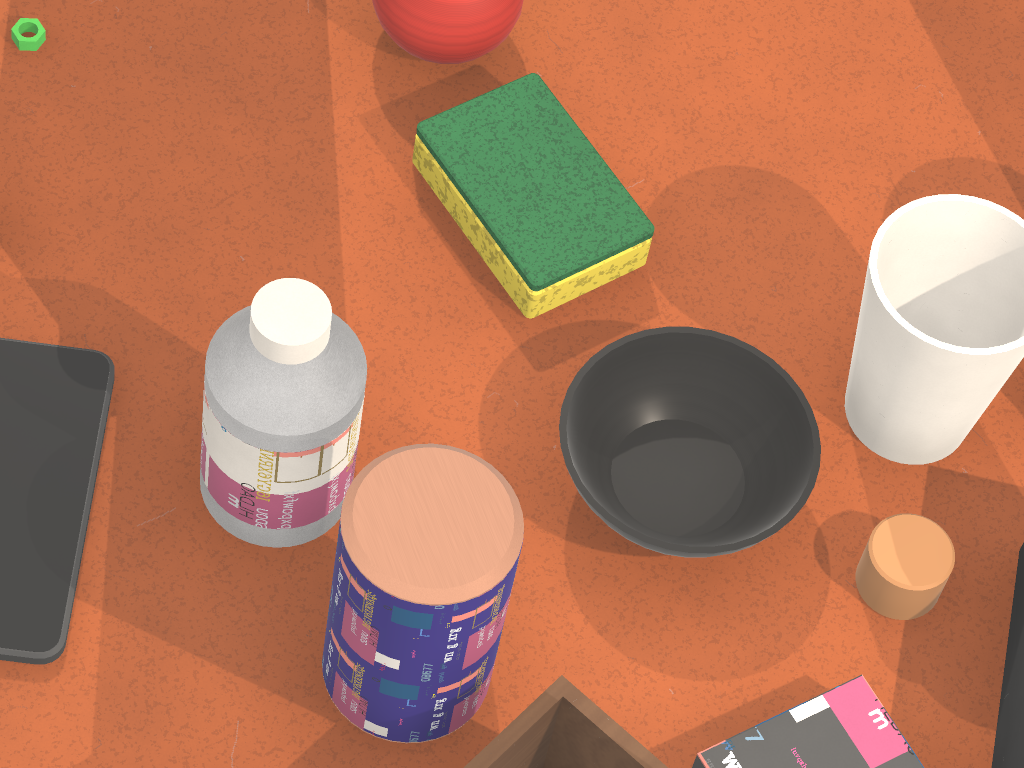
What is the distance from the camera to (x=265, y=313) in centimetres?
111.3

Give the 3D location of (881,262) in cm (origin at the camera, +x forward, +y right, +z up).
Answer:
(120.9, 14.8, 4.9)

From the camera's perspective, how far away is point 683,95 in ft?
4.422

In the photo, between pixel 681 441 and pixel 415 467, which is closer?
pixel 415 467

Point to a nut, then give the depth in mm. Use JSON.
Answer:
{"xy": [28, 27], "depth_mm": 1324}

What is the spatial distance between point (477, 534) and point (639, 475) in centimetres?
17.2

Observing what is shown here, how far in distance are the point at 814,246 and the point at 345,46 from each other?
226 mm

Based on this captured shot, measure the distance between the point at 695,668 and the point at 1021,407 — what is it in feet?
0.640

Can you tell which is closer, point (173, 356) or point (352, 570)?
point (352, 570)

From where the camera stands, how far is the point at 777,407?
1.236 meters

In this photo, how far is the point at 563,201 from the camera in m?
1.275

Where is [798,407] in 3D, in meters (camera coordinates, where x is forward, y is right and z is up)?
(1.227, 0.116, -0.010)

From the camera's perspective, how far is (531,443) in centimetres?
124.2

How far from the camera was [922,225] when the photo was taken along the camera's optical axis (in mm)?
1212

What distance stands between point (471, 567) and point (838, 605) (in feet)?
0.689

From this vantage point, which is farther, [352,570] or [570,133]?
[570,133]

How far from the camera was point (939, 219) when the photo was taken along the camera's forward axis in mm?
1212

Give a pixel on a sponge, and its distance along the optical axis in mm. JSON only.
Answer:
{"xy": [532, 194], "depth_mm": 1276}

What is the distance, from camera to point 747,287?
129.6 cm
